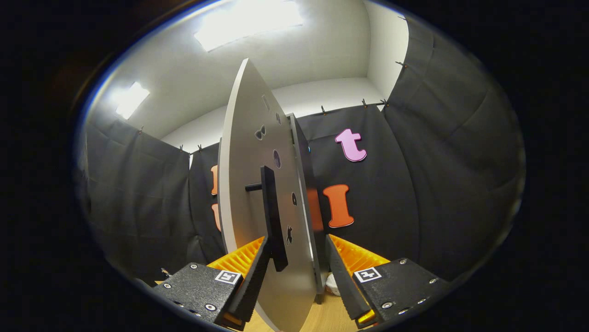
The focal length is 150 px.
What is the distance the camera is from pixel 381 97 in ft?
4.45

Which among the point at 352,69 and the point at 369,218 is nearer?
the point at 369,218

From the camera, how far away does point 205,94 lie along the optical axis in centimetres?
157.1

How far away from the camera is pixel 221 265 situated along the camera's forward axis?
0.249 feet

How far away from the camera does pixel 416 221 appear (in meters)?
0.54

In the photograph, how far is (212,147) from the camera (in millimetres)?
1243

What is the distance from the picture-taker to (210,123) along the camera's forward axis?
177.7 centimetres

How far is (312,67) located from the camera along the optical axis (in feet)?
4.78

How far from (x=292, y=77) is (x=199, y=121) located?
1600 millimetres

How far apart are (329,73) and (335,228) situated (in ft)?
6.65

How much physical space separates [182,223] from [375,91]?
256.1cm

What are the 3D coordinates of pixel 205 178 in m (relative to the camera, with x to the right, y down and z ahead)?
(-0.768, 0.082, 1.086)

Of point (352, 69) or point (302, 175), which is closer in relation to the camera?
point (302, 175)

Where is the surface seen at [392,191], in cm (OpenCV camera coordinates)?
(51.7, 13.2, 65.8)

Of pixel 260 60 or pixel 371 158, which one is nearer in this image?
pixel 371 158

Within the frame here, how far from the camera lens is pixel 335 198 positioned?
76.1 centimetres

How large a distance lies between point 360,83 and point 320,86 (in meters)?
0.54

